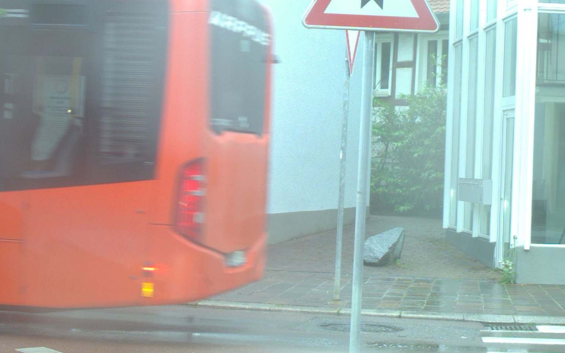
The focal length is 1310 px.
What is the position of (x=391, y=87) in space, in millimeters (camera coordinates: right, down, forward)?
(2466, -2003, 29694)

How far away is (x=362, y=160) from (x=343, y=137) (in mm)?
1202

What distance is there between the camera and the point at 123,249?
1034 centimetres

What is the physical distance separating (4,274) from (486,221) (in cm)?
942

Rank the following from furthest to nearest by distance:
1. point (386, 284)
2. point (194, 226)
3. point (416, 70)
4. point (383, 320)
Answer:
point (416, 70), point (386, 284), point (383, 320), point (194, 226)

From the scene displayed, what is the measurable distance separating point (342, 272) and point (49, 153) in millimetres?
6870

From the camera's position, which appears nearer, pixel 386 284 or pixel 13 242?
pixel 13 242

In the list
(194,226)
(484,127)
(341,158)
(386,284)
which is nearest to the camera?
(194,226)

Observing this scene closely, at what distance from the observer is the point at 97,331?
35.1ft

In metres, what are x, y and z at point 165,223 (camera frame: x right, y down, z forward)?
(-0.91, 0.36, 10.24)

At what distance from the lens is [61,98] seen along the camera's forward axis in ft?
34.8

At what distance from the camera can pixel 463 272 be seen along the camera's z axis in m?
17.2

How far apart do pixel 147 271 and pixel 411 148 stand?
16204mm

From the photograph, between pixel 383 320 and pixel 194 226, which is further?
pixel 383 320

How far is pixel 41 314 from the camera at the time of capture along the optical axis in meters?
10.6

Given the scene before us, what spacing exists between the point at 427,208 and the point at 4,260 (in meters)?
16.5

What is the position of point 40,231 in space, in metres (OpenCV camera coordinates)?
(-1.92, 0.44, 10.49)

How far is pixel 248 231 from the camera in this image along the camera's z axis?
10384mm

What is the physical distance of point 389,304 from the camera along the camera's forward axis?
14.2 m

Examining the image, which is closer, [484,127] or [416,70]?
[484,127]

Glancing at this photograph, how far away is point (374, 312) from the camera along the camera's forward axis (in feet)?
44.6

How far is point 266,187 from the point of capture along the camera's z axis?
1075 centimetres

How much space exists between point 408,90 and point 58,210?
19263 millimetres
